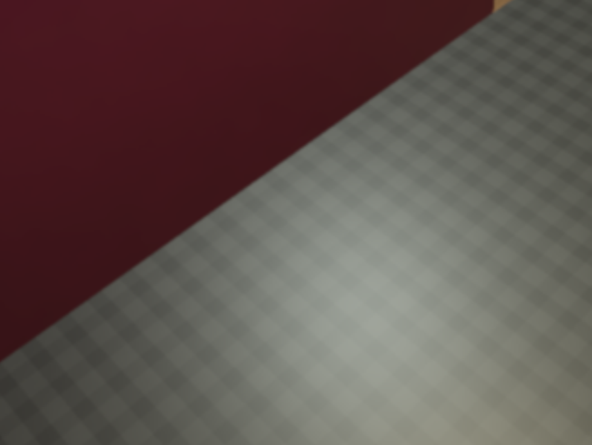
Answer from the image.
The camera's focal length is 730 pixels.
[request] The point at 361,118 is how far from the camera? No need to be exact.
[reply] ~559 millimetres.
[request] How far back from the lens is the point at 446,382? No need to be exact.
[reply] ~409 millimetres.
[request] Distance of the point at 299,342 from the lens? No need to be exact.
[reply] ~441 millimetres.
